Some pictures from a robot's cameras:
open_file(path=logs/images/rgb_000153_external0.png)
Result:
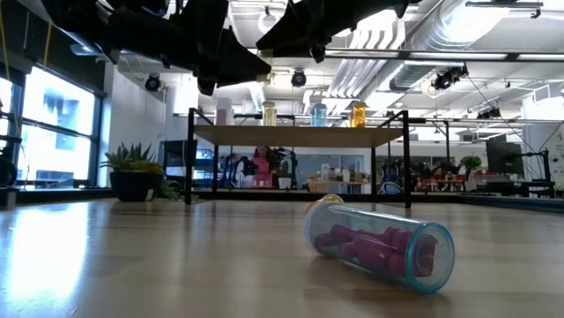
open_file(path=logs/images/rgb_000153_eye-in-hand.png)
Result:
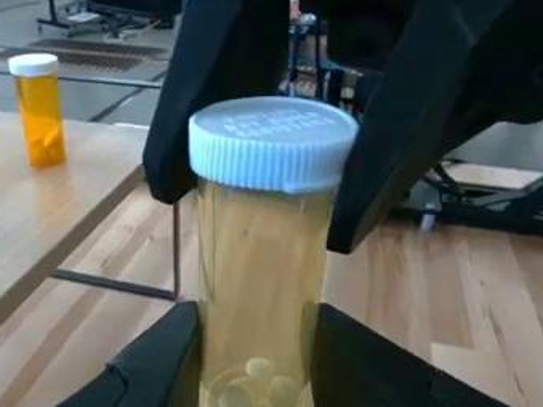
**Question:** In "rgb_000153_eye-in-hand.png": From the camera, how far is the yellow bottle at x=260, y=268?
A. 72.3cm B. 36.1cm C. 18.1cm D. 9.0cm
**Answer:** D. 9.0cm

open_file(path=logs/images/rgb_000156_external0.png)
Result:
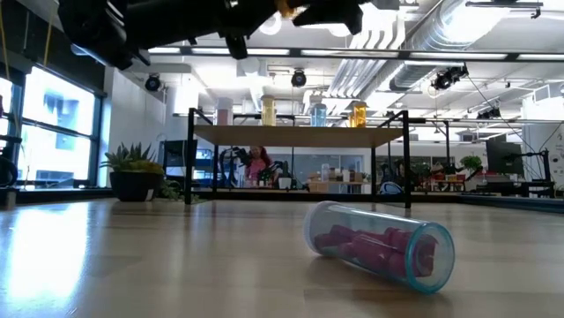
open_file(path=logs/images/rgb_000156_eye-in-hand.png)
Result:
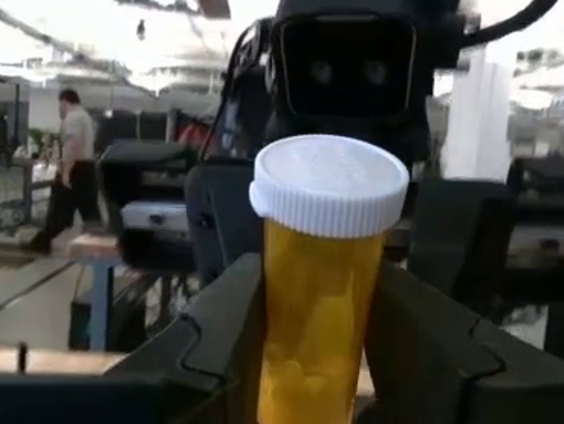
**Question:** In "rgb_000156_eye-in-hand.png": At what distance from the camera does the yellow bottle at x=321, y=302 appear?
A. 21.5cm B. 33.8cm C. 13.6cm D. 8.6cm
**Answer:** D. 8.6cm

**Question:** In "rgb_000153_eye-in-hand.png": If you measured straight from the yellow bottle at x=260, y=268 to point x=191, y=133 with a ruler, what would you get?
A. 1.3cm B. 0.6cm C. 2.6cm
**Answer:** C. 2.6cm

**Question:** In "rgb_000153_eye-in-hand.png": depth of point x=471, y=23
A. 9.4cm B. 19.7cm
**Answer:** A. 9.4cm

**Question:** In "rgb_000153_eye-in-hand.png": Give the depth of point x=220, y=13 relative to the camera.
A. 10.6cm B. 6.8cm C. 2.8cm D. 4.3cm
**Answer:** A. 10.6cm

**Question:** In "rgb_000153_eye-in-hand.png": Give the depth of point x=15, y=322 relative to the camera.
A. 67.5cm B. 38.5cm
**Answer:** B. 38.5cm

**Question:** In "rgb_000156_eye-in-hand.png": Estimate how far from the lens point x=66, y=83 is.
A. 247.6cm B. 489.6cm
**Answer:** B. 489.6cm

